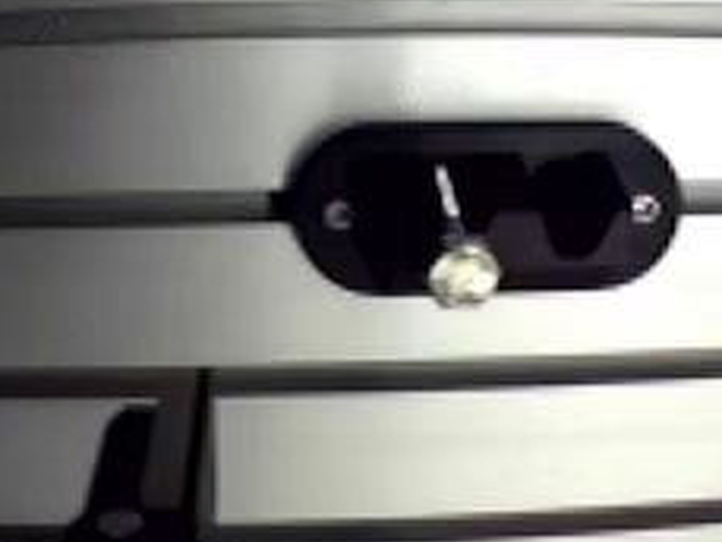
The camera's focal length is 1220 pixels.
Q1. Let me know the depth of point (622, 48). Reply in plain English.
A1. Around 31.5 centimetres.

Q2. How far off is point (433, 477) from point (641, 269)? Reply in plain English.
A2. The distance is about 8.6 centimetres.

Q3. Estimate how far from the lens point (156, 275) is. Reply in plain English.
A3. About 32.4 centimetres.

Q4. What depth would a depth sensor at the camera report for point (433, 477)? Reply in plain English.
A4. I'd estimate 34.9 centimetres.

Q5. what depth is point (260, 200) at
Reply in plain English.
A5. That's 32.9 centimetres.

Q6. How far is point (376, 512) from where the picture was taken? Reply in plain English.
A6. 35.0 centimetres, roughly.

